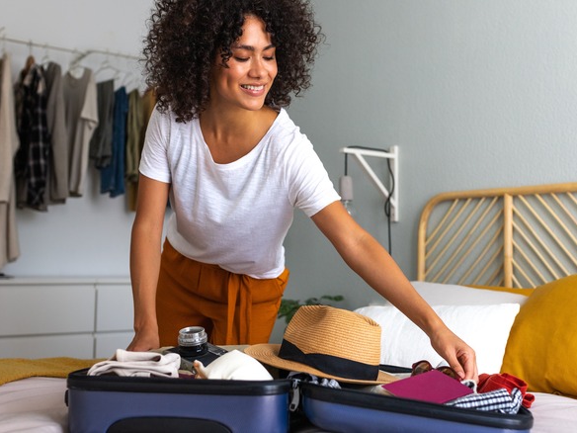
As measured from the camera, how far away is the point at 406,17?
320 centimetres

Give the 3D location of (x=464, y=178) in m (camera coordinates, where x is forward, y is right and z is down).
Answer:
(2.81, 0.71, -0.15)

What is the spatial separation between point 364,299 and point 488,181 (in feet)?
3.12

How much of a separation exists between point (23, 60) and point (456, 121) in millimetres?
2589

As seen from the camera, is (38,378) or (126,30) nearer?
(38,378)

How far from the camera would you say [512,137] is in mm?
2612

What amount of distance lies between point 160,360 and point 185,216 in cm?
72

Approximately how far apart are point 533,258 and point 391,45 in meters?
1.28

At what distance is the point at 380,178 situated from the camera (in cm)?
328

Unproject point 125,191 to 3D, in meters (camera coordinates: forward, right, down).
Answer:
(4.36, -1.00, -0.15)

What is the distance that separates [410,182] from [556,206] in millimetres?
777

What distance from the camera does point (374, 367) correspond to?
1.20 m

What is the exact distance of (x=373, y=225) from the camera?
3.31 meters

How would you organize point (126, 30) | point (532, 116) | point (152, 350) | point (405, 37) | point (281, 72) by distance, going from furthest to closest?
point (126, 30), point (405, 37), point (532, 116), point (281, 72), point (152, 350)

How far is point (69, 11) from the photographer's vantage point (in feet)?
14.1

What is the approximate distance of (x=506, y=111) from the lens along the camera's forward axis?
2653 millimetres

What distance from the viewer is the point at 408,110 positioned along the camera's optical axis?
314cm

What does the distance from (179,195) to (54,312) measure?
233 cm

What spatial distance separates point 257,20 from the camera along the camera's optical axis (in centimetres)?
150

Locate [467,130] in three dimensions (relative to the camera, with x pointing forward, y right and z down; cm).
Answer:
(282, 73, -35)

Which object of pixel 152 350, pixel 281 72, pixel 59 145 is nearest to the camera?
pixel 152 350

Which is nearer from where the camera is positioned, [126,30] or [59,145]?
[59,145]

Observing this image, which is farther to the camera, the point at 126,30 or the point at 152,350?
the point at 126,30
